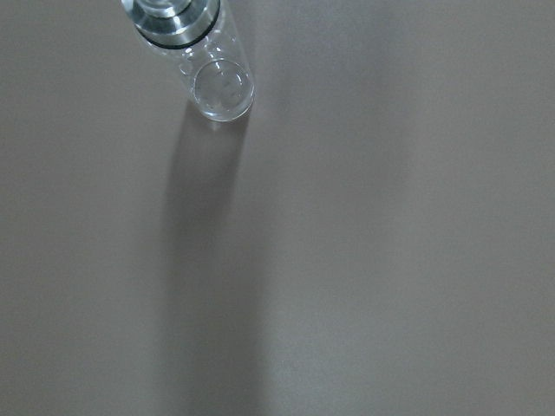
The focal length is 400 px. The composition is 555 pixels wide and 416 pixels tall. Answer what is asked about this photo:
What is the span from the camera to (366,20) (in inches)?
14.81

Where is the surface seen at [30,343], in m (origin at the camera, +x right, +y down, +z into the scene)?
(-0.237, 0.131, 0.383)

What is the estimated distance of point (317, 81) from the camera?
37.7 cm

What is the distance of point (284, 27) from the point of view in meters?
0.38

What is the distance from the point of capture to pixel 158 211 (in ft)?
1.25

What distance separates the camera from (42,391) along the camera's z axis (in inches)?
15.01

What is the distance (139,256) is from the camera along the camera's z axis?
0.38 m

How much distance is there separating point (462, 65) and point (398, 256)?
18.8 cm

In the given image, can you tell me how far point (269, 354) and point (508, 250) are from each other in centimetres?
24.0

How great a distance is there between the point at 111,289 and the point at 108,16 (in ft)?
0.86

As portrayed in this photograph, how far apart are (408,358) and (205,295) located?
0.20 metres

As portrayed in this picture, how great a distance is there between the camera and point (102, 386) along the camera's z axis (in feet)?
1.24

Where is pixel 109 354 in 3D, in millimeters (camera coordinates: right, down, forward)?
(-160, 140, 379)

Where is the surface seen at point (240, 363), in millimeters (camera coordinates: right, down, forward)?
(-35, 147, 375)

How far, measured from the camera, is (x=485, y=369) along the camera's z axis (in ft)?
1.20

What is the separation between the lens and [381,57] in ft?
1.23

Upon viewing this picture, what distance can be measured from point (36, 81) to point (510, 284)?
1.599 ft

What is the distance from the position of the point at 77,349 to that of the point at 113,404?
6.2 cm
